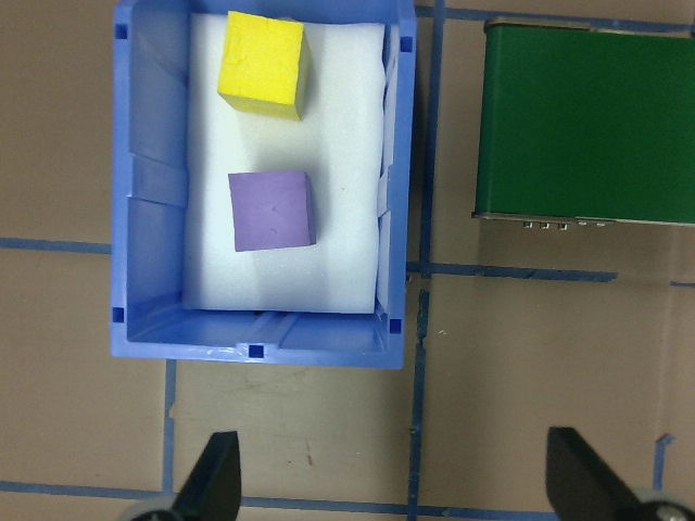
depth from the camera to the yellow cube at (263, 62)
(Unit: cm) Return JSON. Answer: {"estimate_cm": 37.3}
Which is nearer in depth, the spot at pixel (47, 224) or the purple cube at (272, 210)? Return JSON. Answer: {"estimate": "purple cube at (272, 210)"}
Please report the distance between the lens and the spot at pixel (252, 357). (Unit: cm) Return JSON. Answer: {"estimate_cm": 33.9}
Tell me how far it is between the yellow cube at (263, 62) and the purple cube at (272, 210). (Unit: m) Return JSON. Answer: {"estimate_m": 0.109}
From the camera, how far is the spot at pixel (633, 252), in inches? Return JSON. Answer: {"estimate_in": 18.5}
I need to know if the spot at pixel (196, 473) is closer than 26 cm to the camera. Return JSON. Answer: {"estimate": true}
